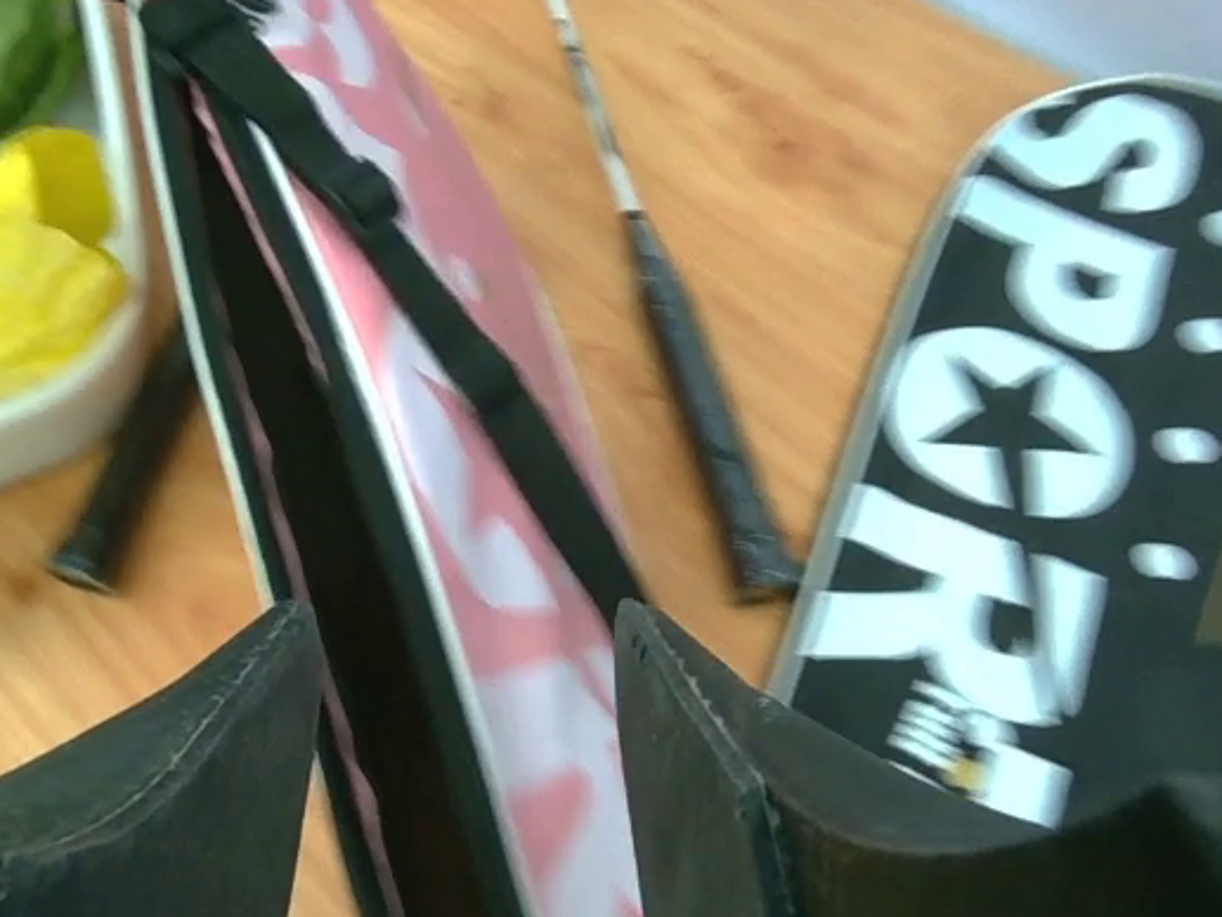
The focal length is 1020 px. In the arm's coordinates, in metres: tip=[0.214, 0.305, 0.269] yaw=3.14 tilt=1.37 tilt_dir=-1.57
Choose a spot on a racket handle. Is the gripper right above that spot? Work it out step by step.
Racket handle: at (757, 554)
Spot straight below the gripper: (477, 879)
Offset right in the picture ≈ 0.116 m
Offset up in the picture ≈ 0.123 m
Picture right, in the arm's axes = (cos(yaw), sin(yaw)) = (cos(3.14), sin(3.14)) = (-1.000, 0.002)
Picture up, in the arm's axes = (-sin(yaw), cos(yaw)) = (-0.002, -1.000)
Move = offset right × picture right + offset up × picture up = 0.116 × (-1.000, 0.002) + 0.123 × (-0.002, -1.000) = (-0.116, -0.123) m
New position = tip + move = (0.214, 0.305) + (-0.116, -0.123) = (0.098, 0.182) m
Length of the move = √((-0.116)² + (-0.123)²) = 0.169 m
Lined up (within 0.02 m)? 0.169 ≥ 0.02, so no
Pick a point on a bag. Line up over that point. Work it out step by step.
Bag: at (1154, 506)
Spot straight below the gripper: (477, 879)
Offset right in the picture ≈ 0.293 m
Offset up in the picture ≈ 0.149 m
Picture right, in the arm's axes = (cos(yaw), sin(yaw)) = (cos(3.14), sin(3.14)) = (-1.000, 0.002)
Picture up, in the arm's axes = (-sin(yaw), cos(yaw)) = (-0.002, -1.000)
Move = offset right × picture right + offset up × picture up = 0.293 × (-1.000, 0.002) + 0.149 × (-0.002, -1.000) = (-0.293, -0.148) m
New position = tip + move = (0.214, 0.305) + (-0.293, -0.148) = (-0.079, 0.157) m
Length of the move = √((-0.293)² + (-0.148)²) = 0.328 m
Lined up already (within 0.02 m)? 0.328 ≥ 0.02, so no
